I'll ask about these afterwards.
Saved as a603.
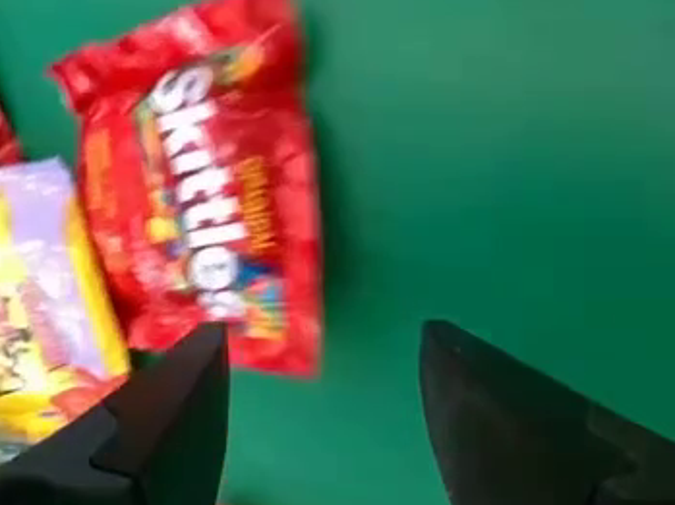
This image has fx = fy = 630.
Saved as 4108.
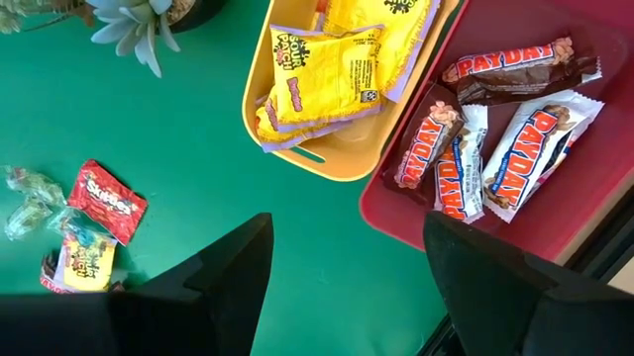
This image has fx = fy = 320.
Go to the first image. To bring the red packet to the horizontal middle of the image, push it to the right.
